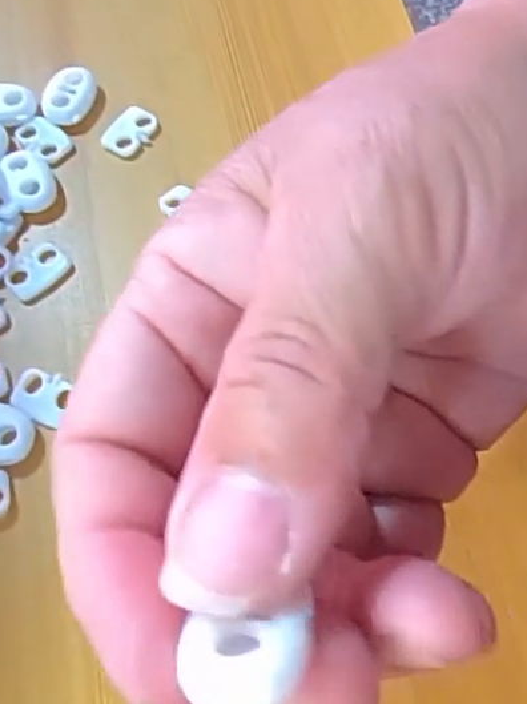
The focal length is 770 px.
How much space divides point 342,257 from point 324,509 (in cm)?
3.2

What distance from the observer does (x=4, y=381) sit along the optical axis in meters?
0.21

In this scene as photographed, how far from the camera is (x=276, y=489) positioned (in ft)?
0.31

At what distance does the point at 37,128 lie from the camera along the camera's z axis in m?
0.25

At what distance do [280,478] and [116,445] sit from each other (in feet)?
0.10

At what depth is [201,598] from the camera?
0.302ft

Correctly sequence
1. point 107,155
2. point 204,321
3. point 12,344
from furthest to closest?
point 107,155, point 12,344, point 204,321

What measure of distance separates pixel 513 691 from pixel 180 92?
20.3 centimetres

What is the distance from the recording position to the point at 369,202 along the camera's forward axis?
101 mm

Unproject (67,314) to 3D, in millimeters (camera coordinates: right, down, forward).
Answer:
(-56, -11, 221)

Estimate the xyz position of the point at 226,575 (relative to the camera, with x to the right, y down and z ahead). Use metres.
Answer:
(-0.004, 0.025, 0.092)

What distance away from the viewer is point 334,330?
97 mm

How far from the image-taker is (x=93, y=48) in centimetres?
26.3

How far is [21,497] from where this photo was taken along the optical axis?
203 millimetres

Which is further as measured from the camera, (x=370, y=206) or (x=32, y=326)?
(x=32, y=326)

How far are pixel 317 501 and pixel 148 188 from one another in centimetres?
16.5

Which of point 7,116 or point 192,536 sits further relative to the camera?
point 7,116

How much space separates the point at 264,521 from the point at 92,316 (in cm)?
13.8

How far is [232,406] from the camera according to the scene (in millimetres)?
99

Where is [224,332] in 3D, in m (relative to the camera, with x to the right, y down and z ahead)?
(-0.006, -0.003, 0.122)

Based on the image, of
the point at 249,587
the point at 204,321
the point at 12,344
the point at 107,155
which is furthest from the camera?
the point at 107,155
